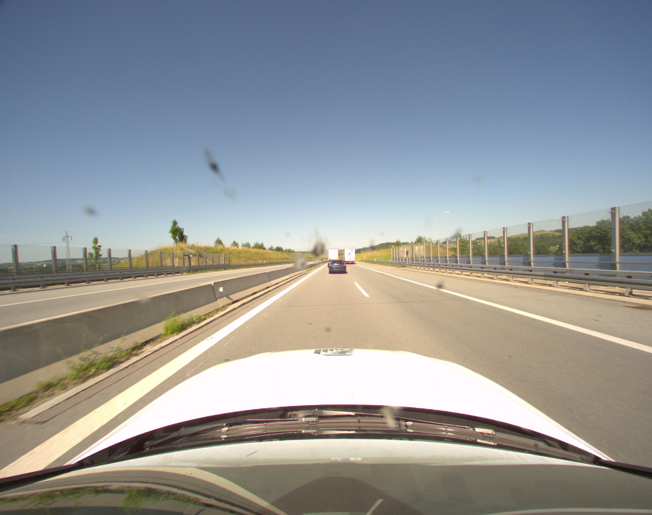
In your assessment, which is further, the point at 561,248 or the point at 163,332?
the point at 561,248

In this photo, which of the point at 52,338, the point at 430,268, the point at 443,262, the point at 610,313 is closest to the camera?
the point at 52,338

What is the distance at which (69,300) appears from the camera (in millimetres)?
10970

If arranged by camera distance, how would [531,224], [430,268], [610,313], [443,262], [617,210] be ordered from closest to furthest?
[610,313]
[617,210]
[531,224]
[443,262]
[430,268]

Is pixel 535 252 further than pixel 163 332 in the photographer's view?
Yes

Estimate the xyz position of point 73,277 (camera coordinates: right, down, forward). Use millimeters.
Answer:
(-17278, 1446, 16415)

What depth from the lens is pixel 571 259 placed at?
11.3 metres

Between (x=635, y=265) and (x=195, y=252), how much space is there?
47147 mm

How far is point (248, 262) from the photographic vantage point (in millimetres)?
56866

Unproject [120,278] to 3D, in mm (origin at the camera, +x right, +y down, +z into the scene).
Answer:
(-18692, 1938, 21693)

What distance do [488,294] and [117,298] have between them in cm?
1603

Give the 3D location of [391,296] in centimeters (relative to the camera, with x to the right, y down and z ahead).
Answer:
(239, 157, 967)

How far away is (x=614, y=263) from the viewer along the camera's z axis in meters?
9.46

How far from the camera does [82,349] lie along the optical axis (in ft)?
11.1

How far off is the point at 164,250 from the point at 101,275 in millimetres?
19319

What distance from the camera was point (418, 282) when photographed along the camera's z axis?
14947 millimetres

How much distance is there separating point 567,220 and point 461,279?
6.19 meters

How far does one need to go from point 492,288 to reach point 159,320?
1257 centimetres

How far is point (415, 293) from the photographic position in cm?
1041

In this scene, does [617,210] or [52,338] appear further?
[617,210]

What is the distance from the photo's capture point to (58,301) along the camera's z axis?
1078 cm

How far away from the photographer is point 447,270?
23.0 m

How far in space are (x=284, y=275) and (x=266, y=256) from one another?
60709mm
